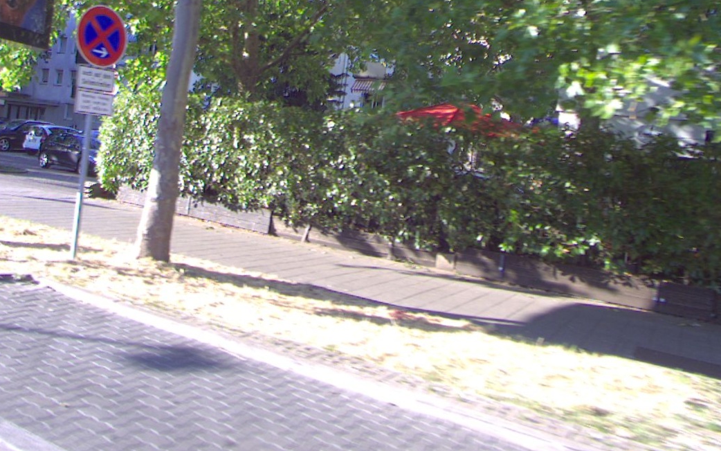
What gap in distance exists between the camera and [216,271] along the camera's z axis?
8.07m

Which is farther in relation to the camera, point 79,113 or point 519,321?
point 79,113

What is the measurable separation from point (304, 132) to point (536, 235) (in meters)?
4.14

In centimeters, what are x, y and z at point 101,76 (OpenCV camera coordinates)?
(-261, -144, 661)

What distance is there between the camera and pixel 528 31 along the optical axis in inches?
243

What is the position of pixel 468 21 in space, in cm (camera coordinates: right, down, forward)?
(108, -197, 680)

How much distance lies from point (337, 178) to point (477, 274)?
2717mm

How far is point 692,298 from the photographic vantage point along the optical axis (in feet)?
32.4

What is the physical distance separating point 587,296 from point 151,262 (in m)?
6.43

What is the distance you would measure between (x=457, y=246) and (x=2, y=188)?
10704mm

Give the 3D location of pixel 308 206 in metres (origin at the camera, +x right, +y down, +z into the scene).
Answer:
(-0.94, -0.34, 12.29)

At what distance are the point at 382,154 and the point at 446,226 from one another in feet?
4.92

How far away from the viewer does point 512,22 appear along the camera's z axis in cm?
624

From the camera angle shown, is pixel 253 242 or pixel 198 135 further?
pixel 198 135

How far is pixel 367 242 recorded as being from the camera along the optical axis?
11.9m

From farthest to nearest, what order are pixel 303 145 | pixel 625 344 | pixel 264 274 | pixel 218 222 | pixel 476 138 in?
pixel 218 222 > pixel 303 145 > pixel 476 138 > pixel 264 274 > pixel 625 344

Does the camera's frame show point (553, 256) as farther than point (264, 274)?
Yes

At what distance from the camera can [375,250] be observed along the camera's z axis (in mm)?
11809

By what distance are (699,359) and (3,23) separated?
9.43 m

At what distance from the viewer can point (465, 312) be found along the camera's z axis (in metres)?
8.25

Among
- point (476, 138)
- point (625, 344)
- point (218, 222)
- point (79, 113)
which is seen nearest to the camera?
point (625, 344)

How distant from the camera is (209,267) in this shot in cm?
831

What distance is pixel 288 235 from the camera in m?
12.6
